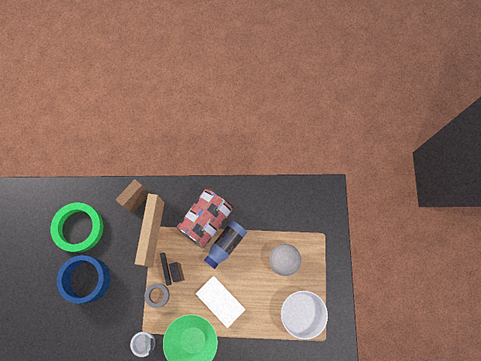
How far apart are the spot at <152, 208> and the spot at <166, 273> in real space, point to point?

Roughly 14.4cm.

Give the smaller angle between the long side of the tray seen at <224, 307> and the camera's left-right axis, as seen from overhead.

Roughly 45 deg.

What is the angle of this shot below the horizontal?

Roughly 76 deg.

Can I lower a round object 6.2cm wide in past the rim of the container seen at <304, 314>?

Yes.

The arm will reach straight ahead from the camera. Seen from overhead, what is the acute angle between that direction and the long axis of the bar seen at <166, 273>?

Roughly 13 deg.

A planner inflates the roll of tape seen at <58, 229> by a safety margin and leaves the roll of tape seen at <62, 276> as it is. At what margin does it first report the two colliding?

Roughly 1.4cm.

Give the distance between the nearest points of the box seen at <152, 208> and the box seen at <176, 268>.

Roughly 4.3cm.

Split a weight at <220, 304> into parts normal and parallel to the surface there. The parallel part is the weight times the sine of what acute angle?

Roughly 0 deg.

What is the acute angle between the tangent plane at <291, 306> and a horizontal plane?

Roughly 0 deg.

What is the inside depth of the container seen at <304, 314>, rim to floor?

Roughly 5.0cm.

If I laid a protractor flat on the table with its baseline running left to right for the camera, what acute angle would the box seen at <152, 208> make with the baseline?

Roughly 82 deg.

